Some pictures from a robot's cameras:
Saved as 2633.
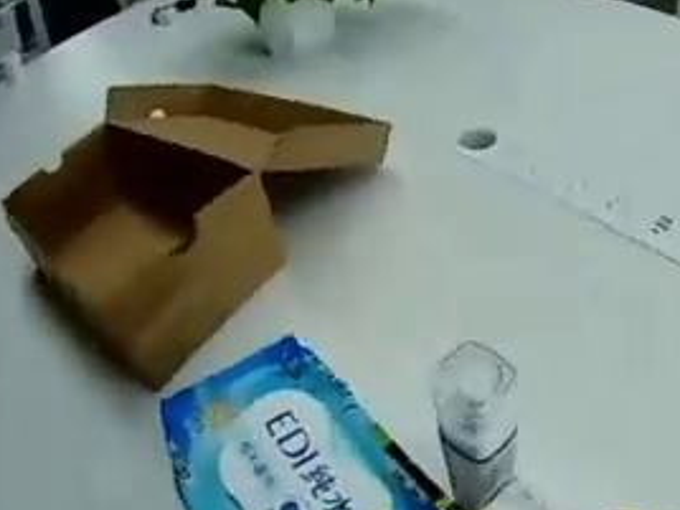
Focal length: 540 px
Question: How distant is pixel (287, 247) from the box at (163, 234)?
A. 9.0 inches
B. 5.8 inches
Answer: B

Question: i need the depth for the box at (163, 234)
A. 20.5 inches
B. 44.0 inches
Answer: A

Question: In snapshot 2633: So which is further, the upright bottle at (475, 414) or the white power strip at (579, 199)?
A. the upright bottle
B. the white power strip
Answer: B

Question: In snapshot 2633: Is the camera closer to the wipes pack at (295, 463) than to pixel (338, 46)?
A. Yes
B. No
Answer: A

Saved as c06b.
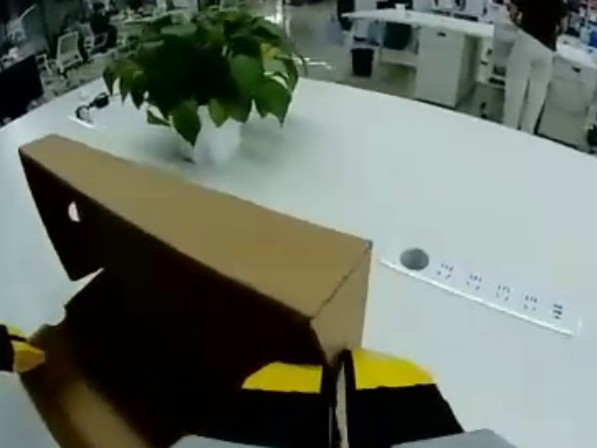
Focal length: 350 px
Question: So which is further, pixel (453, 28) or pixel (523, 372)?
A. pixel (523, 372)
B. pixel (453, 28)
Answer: B

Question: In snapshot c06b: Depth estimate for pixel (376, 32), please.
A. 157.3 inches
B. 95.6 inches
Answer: A

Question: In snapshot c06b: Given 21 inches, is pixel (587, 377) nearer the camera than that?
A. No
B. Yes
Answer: B

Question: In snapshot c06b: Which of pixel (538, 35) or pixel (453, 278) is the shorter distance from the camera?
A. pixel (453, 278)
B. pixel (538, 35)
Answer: A

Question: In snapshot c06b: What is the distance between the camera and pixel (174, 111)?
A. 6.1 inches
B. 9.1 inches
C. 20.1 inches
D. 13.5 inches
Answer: C

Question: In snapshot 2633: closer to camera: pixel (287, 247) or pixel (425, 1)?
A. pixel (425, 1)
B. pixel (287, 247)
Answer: B

